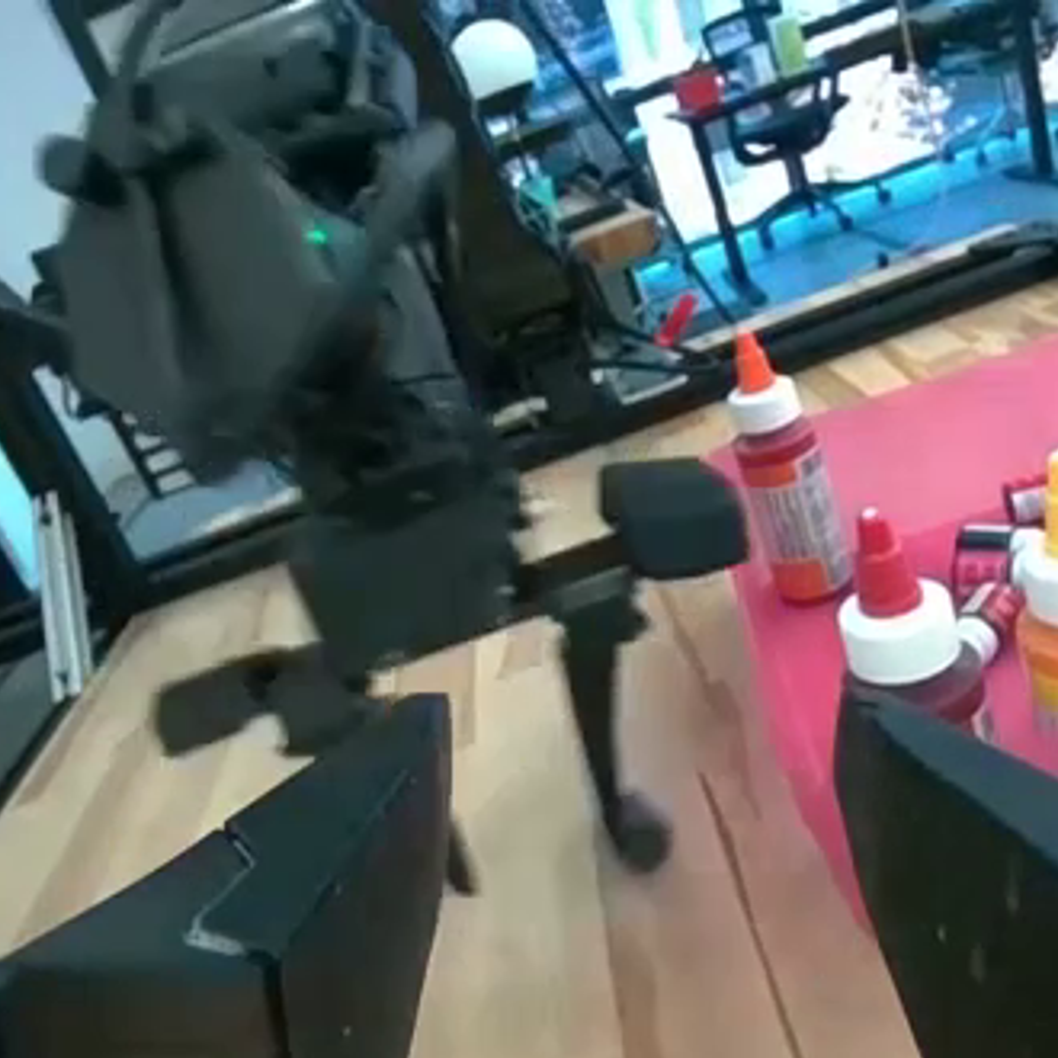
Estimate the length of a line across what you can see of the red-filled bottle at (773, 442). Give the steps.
Physical size ~ 11.8 cm
Edges: (741, 335), (820, 599)
Size in pixels = sqrt((820 - 741)**2 + (599 - 335)**2) = 276 px
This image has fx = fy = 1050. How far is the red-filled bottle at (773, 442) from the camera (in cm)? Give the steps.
Distance = focal length * physical size / size in pixels = 1050 * 11.8 / 276 = 44.9 cm
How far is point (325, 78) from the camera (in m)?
0.28
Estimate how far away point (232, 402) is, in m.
0.23
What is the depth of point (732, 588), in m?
0.49
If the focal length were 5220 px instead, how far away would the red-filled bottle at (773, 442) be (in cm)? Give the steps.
Distance = focal length * physical size / size in pixels = 5220 * 11.8 / 276 = 223.2 cm
